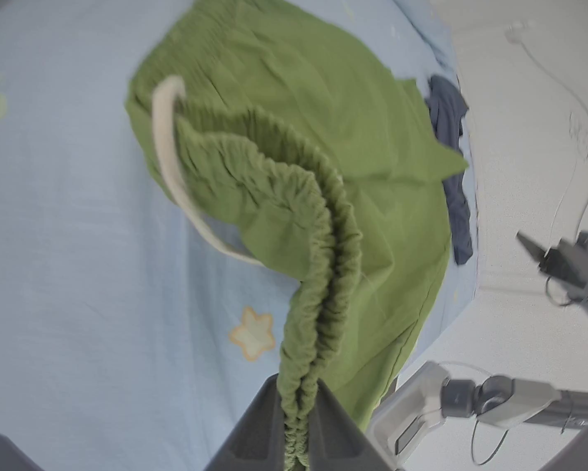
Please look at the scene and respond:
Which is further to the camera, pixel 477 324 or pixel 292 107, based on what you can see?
pixel 477 324

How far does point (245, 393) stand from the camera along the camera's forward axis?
125 mm

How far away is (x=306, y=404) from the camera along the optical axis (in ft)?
0.20

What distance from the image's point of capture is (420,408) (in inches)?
11.15

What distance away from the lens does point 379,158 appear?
17.3cm

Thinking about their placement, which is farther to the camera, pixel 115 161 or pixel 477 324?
pixel 477 324

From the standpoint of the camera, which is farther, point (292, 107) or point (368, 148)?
point (368, 148)

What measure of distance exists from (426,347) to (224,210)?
1.504 ft

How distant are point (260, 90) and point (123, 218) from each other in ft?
0.33

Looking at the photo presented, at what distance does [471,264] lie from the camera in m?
0.67

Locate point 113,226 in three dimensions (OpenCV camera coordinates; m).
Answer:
(-0.091, -0.007, 0.090)

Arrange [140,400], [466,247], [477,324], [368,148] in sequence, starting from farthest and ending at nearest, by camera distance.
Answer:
1. [477,324]
2. [466,247]
3. [368,148]
4. [140,400]

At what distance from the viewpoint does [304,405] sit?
0.06m

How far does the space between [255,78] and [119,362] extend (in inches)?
6.86

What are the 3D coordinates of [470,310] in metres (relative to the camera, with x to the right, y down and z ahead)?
(0.789, 0.309, 0.749)

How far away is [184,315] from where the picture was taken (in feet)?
0.35

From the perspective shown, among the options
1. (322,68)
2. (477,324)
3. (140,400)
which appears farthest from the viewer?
(477,324)

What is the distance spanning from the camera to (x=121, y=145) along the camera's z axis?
9.3cm

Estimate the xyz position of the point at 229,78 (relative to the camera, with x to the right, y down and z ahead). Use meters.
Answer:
(-0.034, -0.085, 0.101)

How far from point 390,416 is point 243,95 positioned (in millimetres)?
416

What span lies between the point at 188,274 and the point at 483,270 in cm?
112.2

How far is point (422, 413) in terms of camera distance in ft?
0.92

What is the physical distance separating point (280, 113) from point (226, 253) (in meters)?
0.09
